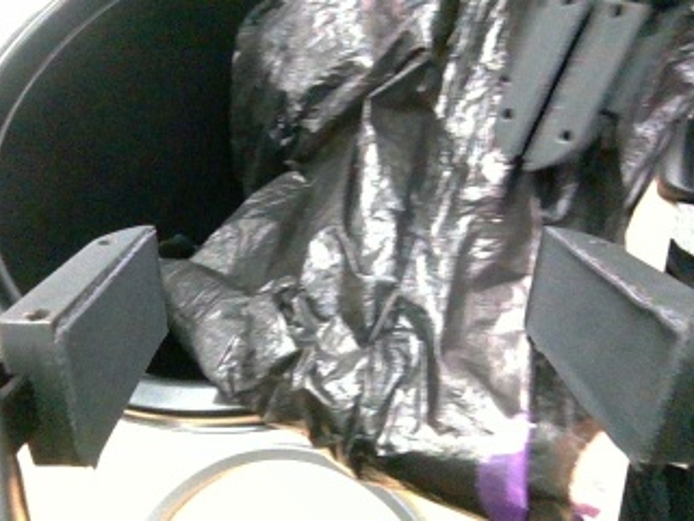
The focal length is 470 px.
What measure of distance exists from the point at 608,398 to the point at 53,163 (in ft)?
0.783

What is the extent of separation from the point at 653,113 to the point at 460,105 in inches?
2.34

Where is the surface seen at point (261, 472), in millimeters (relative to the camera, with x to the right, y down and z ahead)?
(-67, 164, 360)

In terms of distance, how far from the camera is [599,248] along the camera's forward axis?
92 millimetres

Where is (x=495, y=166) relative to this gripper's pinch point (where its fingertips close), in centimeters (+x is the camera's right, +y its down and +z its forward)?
(4.5, -3.3, 4.4)

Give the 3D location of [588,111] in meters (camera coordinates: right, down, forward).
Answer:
(0.060, -0.037, 0.120)

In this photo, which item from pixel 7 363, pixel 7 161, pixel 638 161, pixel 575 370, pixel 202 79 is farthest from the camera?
pixel 202 79

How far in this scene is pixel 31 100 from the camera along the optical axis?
0.201m

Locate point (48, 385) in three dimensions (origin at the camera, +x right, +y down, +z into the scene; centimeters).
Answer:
(-4.5, 1.9, 6.8)

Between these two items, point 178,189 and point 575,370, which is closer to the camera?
point 575,370

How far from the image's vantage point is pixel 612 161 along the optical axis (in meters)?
0.154

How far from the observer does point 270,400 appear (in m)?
0.135

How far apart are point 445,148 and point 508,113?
41 millimetres

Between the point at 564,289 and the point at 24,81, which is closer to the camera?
the point at 564,289

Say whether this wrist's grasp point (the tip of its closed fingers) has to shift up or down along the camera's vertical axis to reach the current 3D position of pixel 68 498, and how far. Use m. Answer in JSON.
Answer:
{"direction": "down", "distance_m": 0.190}

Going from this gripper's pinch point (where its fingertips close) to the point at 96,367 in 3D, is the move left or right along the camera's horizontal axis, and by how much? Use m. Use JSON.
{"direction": "left", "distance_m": 0.044}

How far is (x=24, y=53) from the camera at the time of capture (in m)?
0.197

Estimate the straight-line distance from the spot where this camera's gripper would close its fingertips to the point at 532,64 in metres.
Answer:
0.065

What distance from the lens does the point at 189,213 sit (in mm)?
294

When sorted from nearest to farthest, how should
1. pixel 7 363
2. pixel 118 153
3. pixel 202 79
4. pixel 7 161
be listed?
pixel 7 363 → pixel 7 161 → pixel 118 153 → pixel 202 79

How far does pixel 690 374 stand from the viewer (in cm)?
6.9

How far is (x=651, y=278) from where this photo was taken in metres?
0.080

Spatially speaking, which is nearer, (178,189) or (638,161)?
(638,161)

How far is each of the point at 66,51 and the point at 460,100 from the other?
181 mm

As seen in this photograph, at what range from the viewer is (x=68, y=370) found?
0.068m

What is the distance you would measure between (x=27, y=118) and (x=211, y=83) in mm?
109

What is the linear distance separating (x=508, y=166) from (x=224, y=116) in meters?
0.200
